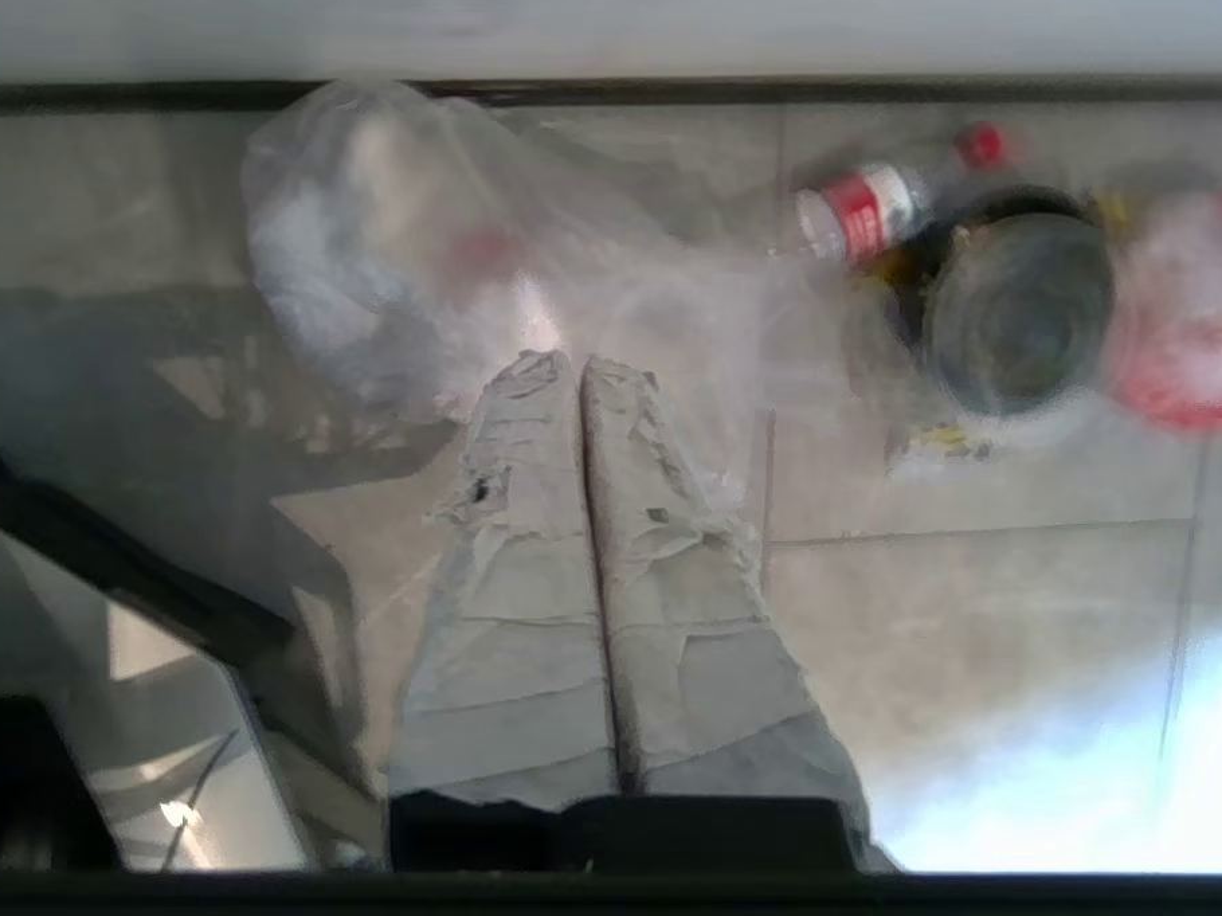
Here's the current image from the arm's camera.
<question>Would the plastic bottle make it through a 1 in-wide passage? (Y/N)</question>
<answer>N</answer>
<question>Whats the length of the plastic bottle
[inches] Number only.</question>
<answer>6.7</answer>
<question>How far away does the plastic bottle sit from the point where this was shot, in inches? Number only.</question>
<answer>25.6</answer>
